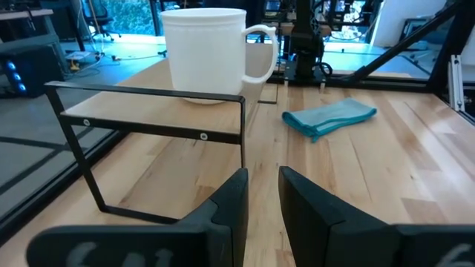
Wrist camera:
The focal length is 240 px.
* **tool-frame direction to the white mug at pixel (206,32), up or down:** Up.
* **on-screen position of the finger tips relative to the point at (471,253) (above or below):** Above.
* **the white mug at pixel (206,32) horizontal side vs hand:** Left.
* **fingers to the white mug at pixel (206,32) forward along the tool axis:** 0.144 metres.
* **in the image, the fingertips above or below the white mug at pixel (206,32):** Below.
